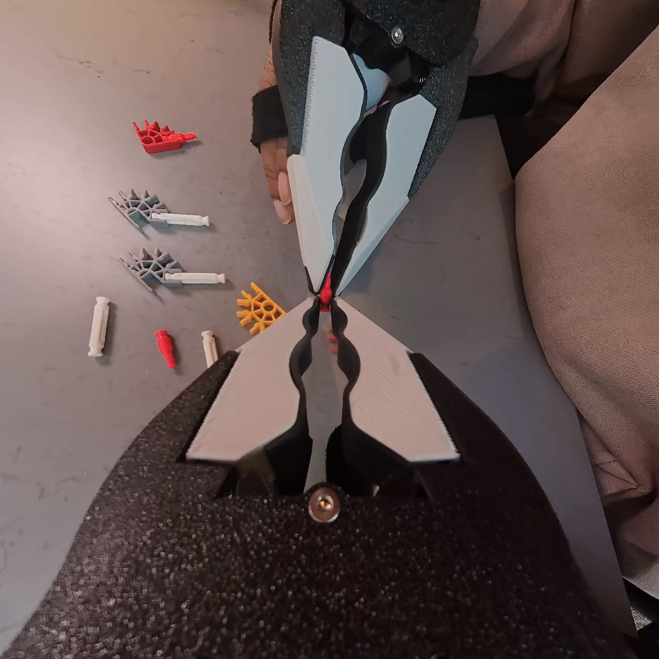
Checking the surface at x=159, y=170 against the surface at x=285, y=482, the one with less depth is the surface at x=285, y=482.
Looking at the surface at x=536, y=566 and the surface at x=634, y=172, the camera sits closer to the surface at x=536, y=566.
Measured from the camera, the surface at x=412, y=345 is 0.19m away.
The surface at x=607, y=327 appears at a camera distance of 0.17m.
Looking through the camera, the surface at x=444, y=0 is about 0.11m away.
